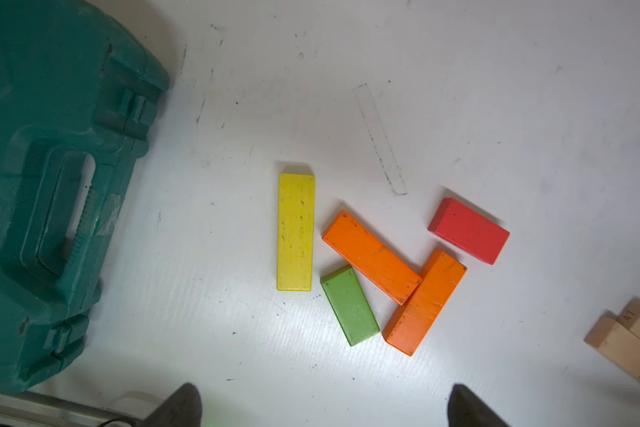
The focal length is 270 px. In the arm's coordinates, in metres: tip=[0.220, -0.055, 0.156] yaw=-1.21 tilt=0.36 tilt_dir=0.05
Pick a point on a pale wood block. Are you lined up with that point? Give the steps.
Pale wood block: at (610, 338)
Spot straight below the gripper: (307, 288)
Gap right in the image ≈ 0.278 m
Gap up in the image ≈ -0.051 m
Image right, in the arm's axes = (cos(yaw), sin(yaw)) = (cos(-1.21), sin(-1.21)) = (0.353, -0.936)
Image up, in the arm's axes = (-sin(yaw), cos(yaw)) = (0.936, 0.353)
Move = gap right * image right + gap up * image up = 0.278 * (0.353, -0.936) + (-0.051) * (0.936, 0.353) = (0.050, -0.278) m
Goal = tip + move = (0.220, -0.055) + (0.050, -0.278) = (0.270, -0.333) m
Distance to move = sqrt(0.050^2 + (-0.278)^2) = 0.282 m
Lined up (within 0.02 m)? 0.282 >= 0.02, so no
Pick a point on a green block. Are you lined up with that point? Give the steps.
Green block: at (341, 287)
Spot straight below the gripper: (307, 288)
Gap right in the image ≈ 0.029 m
Gap up in the image ≈ 0.000 m
Image right, in the arm's axes = (cos(yaw), sin(yaw)) = (cos(-1.21), sin(-1.21)) = (0.353, -0.936)
Image up, in the arm's axes = (-sin(yaw), cos(yaw)) = (0.936, 0.353)
Move = gap right * image right + gap up * image up = 0.029 * (0.353, -0.936) + 0.000 * (0.936, 0.353) = (0.010, -0.027) m
Goal = tip + move = (0.220, -0.055) + (0.010, -0.027) = (0.230, -0.082) m
Distance to move = sqrt(0.010^2 + (-0.027)^2) = 0.029 m
Lined up (within 0.02 m)? 0.029 >= 0.02, so no
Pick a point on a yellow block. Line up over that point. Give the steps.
Yellow block: at (297, 186)
Spot straight below the gripper: (307, 288)
Gap right in the image ≈ -0.006 m
Gap up in the image ≈ 0.077 m
Image right, in the arm's axes = (cos(yaw), sin(yaw)) = (cos(-1.21), sin(-1.21)) = (0.353, -0.936)
Image up, in the arm's axes = (-sin(yaw), cos(yaw)) = (0.936, 0.353)
Move = gap right * image right + gap up * image up = -0.006 * (0.353, -0.936) + 0.077 * (0.936, 0.353) = (0.070, 0.033) m
Goal = tip + move = (0.220, -0.055) + (0.070, 0.033) = (0.290, -0.022) m
Distance to move = sqrt(0.070^2 + 0.033^2) = 0.077 m
Lined up to begin with (within 0.02 m)? 0.077 >= 0.02, so no
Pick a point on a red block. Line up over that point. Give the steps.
Red block: at (458, 223)
Spot straight below the gripper: (307, 288)
Gap right in the image ≈ 0.125 m
Gap up in the image ≈ 0.049 m
Image right, in the arm's axes = (cos(yaw), sin(yaw)) = (cos(-1.21), sin(-1.21)) = (0.353, -0.936)
Image up, in the arm's axes = (-sin(yaw), cos(yaw)) = (0.936, 0.353)
Move = gap right * image right + gap up * image up = 0.125 * (0.353, -0.936) + 0.049 * (0.936, 0.353) = (0.090, -0.100) m
Goal = tip + move = (0.220, -0.055) + (0.090, -0.100) = (0.310, -0.155) m
Distance to move = sqrt(0.090^2 + (-0.100)^2) = 0.135 m
Lined up to begin with (within 0.02 m)? 0.135 >= 0.02, so no
